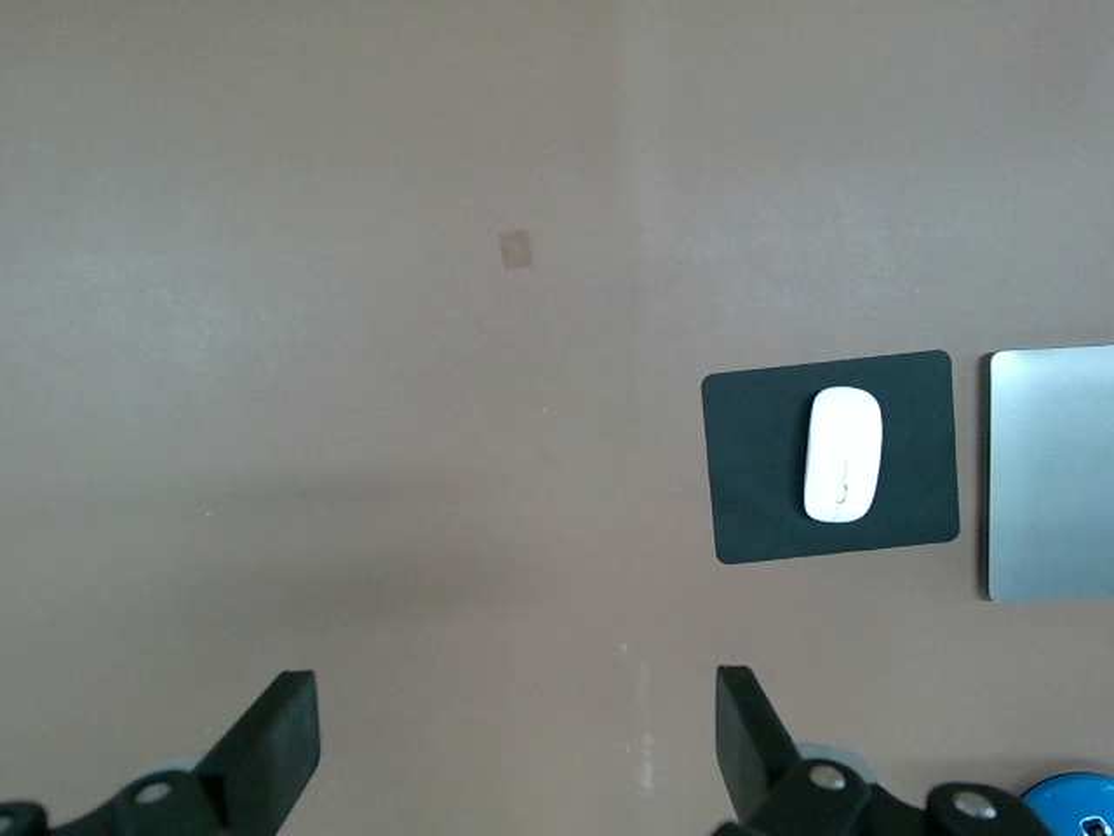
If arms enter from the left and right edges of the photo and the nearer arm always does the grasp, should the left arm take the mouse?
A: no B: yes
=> A
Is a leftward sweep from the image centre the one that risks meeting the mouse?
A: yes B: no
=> B
